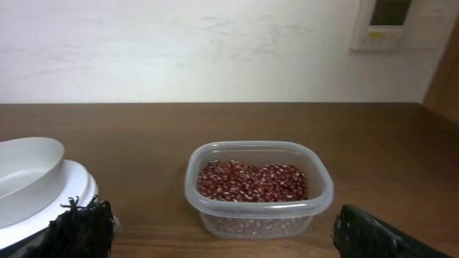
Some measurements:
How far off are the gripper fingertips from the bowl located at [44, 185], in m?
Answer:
0.248 metres.
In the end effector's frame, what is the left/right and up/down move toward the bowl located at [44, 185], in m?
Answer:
Left by 0.196 metres, down by 0.086 metres.
